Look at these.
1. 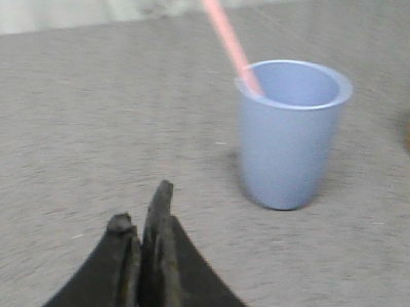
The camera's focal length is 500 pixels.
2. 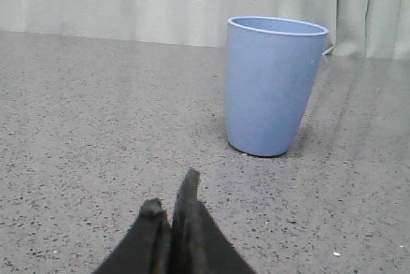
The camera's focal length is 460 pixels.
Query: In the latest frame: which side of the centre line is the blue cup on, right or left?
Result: Right.
